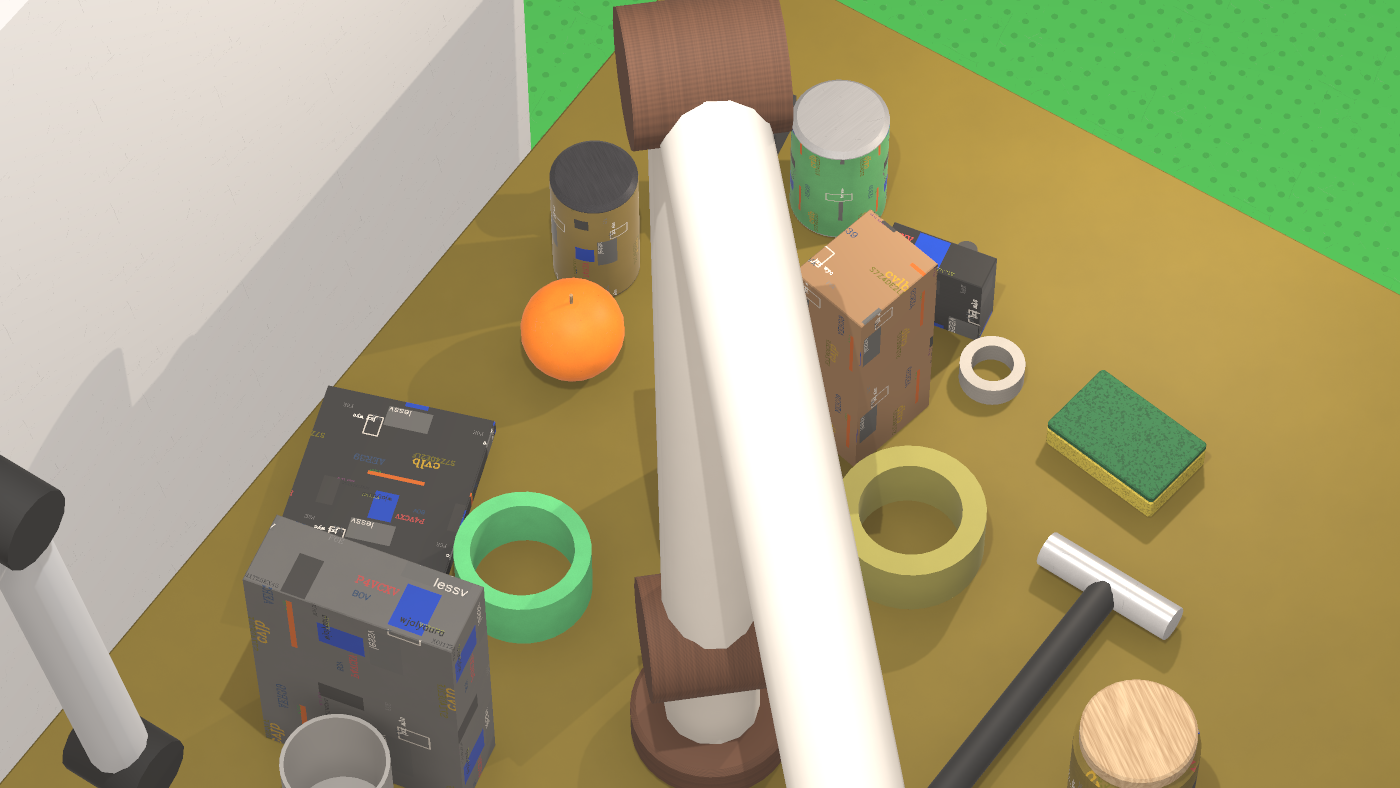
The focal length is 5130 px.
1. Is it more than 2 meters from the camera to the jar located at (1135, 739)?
Yes.
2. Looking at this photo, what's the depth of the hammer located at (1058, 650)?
Roughly 3.69 meters.
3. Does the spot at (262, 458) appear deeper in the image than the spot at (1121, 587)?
Yes.
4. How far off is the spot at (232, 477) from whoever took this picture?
Roughly 4.29 meters.
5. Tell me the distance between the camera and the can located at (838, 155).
Roughly 3.83 meters.
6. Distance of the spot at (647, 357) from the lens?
Roughly 3.86 meters.
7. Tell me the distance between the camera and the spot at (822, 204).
Roughly 3.88 meters.
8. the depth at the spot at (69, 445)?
Roughly 3.98 meters.
